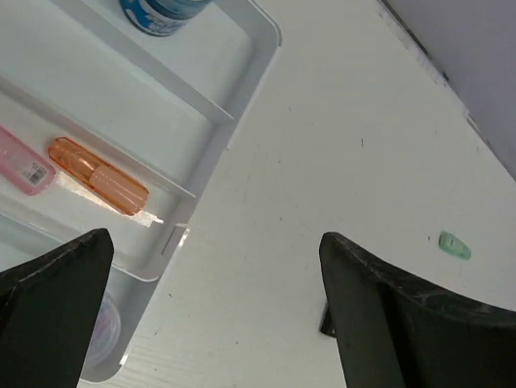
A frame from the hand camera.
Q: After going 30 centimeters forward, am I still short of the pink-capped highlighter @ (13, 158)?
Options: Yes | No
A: No
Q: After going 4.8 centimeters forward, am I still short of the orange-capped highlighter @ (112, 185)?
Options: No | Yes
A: Yes
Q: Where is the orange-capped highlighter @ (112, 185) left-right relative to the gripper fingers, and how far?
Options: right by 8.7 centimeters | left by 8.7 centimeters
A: left by 8.7 centimeters
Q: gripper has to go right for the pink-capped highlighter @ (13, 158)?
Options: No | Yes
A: No
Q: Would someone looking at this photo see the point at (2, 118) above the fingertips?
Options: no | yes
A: yes
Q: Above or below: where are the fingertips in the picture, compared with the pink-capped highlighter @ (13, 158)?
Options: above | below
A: below
